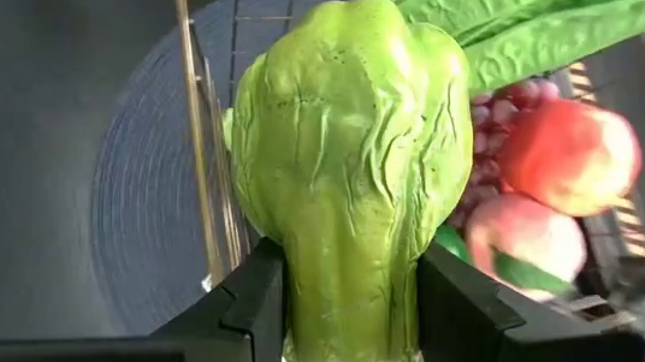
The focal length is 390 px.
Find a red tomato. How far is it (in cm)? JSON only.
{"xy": [570, 153], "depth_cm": 22.6}
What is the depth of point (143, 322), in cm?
24.9
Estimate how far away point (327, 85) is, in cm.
8.5
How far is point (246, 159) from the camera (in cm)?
9.8
